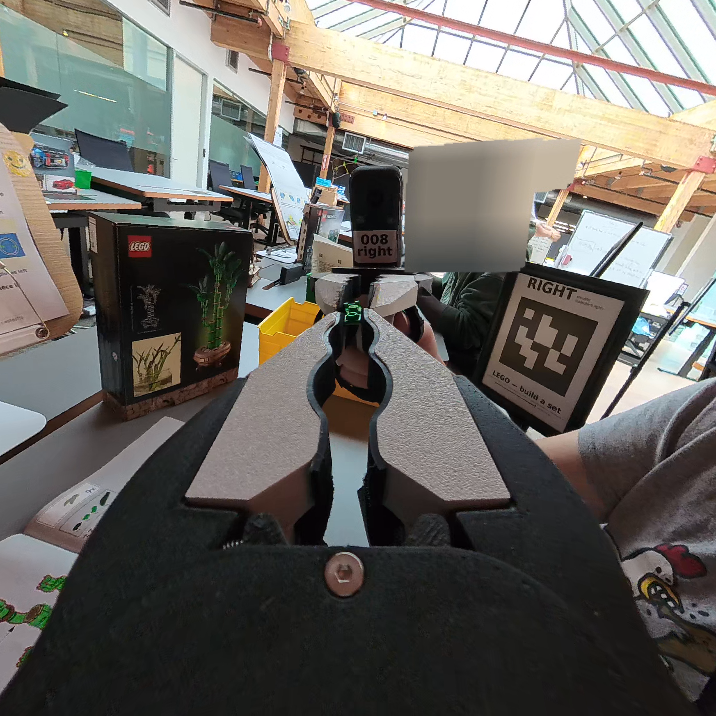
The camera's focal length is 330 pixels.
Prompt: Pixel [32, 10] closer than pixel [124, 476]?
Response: No.

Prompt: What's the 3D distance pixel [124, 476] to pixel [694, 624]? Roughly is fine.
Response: 54 cm.

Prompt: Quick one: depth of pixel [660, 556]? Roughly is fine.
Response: 30 cm.

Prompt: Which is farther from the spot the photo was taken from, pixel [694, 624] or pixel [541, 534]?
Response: Pixel [694, 624].

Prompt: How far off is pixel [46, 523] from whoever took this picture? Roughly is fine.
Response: 31 cm.

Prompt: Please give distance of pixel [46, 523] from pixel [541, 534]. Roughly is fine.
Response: 43 cm.

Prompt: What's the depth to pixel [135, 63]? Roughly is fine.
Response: 434 cm.

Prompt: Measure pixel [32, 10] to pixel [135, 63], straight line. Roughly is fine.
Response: 136 cm.

